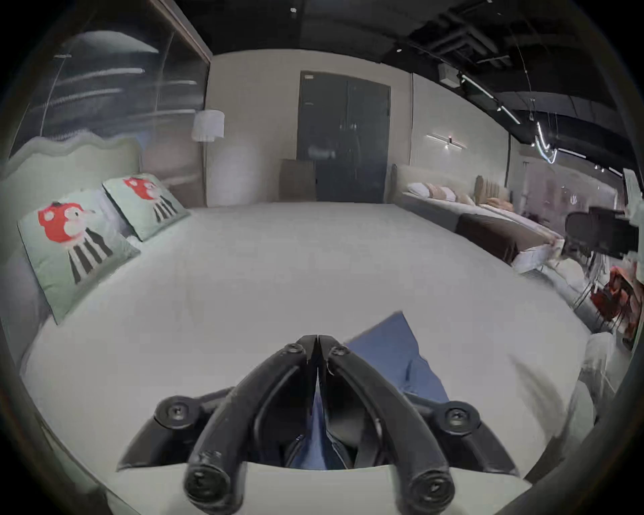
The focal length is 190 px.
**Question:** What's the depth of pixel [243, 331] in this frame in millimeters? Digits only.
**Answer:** 266

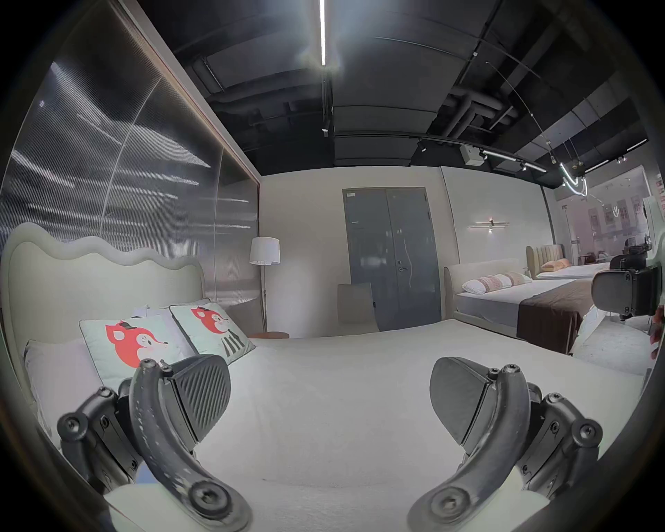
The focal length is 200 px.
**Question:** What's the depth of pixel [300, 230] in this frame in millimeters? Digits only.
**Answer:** 2967

